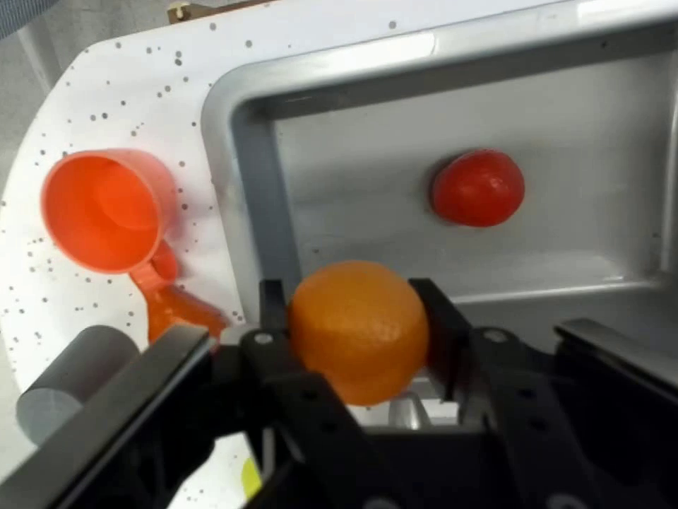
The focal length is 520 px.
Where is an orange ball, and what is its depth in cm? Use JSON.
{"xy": [358, 332], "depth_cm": 14.0}
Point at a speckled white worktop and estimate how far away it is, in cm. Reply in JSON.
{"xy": [135, 100], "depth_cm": 25.3}
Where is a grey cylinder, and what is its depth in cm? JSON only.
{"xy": [82, 374], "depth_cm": 29.8}
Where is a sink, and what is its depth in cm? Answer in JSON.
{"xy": [364, 170], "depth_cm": 28.9}
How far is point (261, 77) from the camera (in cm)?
23.3
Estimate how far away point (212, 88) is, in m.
0.241
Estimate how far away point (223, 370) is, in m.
0.121
